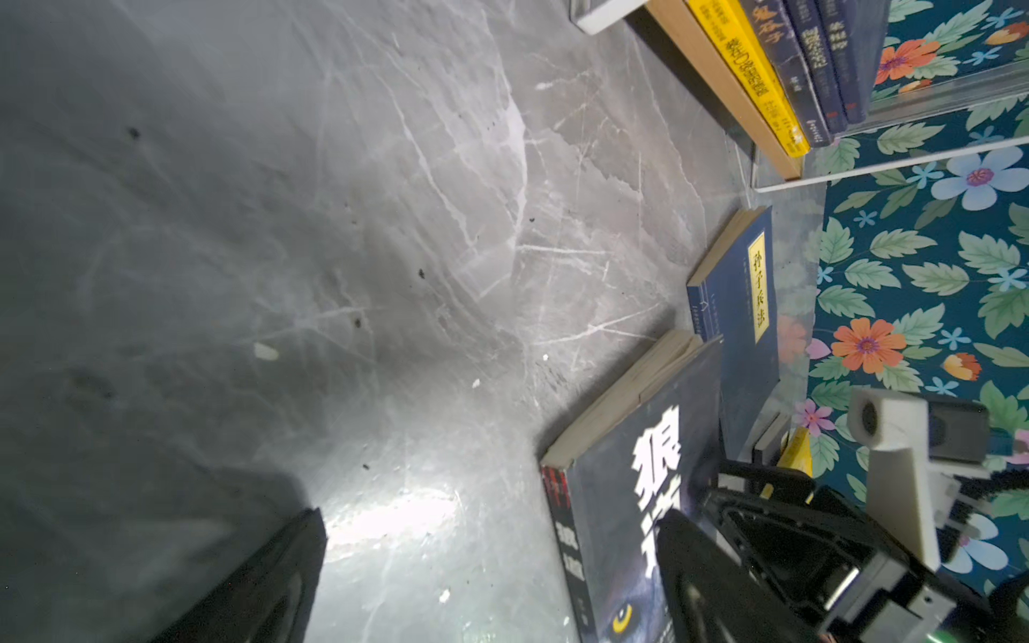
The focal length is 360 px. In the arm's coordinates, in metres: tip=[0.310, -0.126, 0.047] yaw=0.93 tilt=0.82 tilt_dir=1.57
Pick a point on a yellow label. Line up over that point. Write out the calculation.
Yellow label: at (759, 279)
Where the gripper would land: (421, 487)
Gap right in the image ~ 0.333 m
Gap up in the image ~ 0.086 m
Image right, in the arm's axes = (cos(yaw), sin(yaw)) = (cos(0.93), sin(0.93)) = (0.598, 0.802)
Image up, in the arm's axes = (-sin(yaw), cos(yaw)) = (-0.802, 0.598)
Move = gap right * image right + gap up * image up = 0.333 * (0.598, 0.802) + 0.086 * (-0.802, 0.598) = (0.130, 0.318) m
Target = tip + move = (0.310, -0.126) + (0.130, 0.318) = (0.440, 0.192) m
Length of the move = sqrt(0.130**2 + 0.318**2) = 0.344 m
Lined up already (within 0.02 m)? 0.344 >= 0.02, so no
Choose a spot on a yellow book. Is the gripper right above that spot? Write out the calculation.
Yellow book: at (723, 21)
Where the gripper would land: (421, 487)
Gap right in the image ~ 0.118 m
Gap up in the image ~ 0.173 m
Image right, in the arm's axes = (cos(yaw), sin(yaw)) = (cos(0.93), sin(0.93)) = (0.598, 0.802)
Image up, in the arm's axes = (-sin(yaw), cos(yaw)) = (-0.802, 0.598)
Move = gap right * image right + gap up * image up = 0.118 * (0.598, 0.802) + 0.173 * (-0.802, 0.598) = (-0.068, 0.198) m
Target = tip + move = (0.310, -0.126) + (-0.068, 0.198) = (0.242, 0.072) m
Length of the move = sqrt((-0.068)**2 + 0.198**2) = 0.209 m
Lined up (within 0.02 m)? 0.209 >= 0.02, so no
